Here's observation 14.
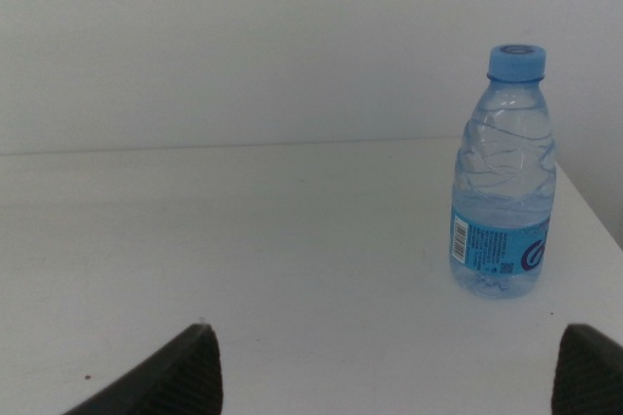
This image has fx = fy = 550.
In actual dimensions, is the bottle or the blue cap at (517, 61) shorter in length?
the blue cap
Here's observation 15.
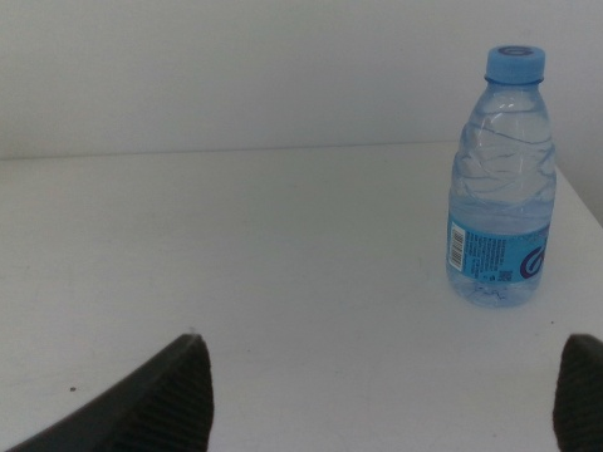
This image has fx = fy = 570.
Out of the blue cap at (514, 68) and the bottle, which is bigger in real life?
the bottle
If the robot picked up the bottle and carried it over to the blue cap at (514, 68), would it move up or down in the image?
up
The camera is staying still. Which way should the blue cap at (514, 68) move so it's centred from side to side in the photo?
left
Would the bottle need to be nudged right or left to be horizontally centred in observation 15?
left
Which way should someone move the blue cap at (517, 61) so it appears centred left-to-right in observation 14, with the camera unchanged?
left
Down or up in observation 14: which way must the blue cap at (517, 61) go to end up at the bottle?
down
